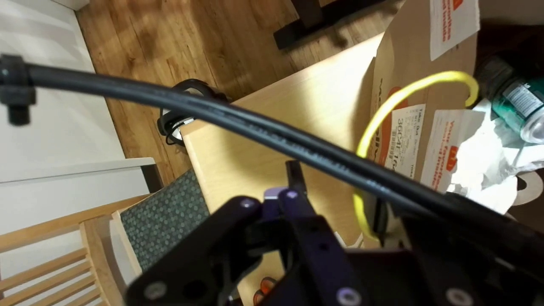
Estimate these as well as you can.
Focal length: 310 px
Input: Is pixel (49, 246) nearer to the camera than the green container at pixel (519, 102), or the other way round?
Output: The green container at pixel (519, 102).
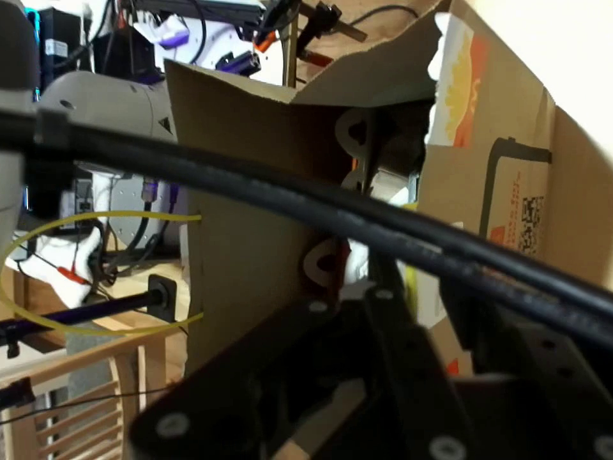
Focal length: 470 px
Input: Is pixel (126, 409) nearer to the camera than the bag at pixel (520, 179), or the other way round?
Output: The bag at pixel (520, 179).
